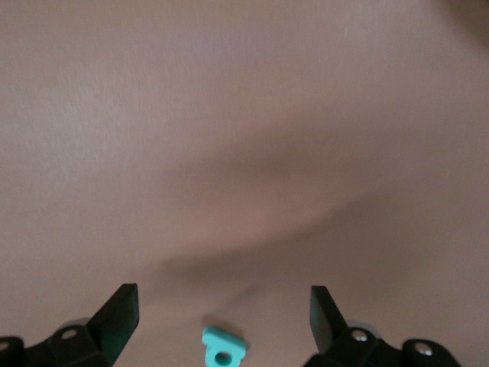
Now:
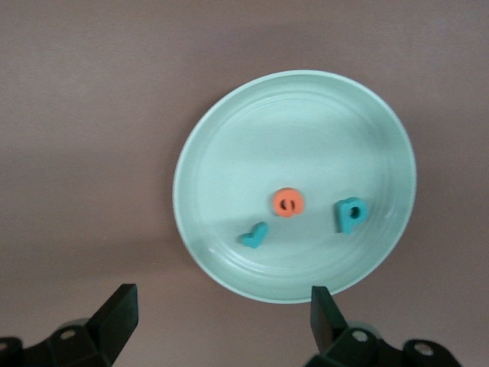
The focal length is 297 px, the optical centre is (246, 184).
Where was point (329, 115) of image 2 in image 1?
out of view
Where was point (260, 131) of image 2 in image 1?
out of view
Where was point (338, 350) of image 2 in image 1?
on the gripper
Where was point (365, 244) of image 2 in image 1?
out of view
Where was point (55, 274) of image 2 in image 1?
[284, 116]
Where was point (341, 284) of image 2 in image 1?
out of view
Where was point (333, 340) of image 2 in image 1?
on the gripper
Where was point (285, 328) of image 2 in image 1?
out of view
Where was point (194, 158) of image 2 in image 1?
out of view
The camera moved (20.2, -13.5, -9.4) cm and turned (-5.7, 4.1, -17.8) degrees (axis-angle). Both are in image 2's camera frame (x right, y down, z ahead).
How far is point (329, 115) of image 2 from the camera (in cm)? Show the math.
Match in image 1: out of view, so can't triangulate
Depth ≈ 24.2 cm
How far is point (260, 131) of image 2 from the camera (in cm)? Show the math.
Match in image 1: out of view, so can't triangulate
Depth ≈ 24.3 cm
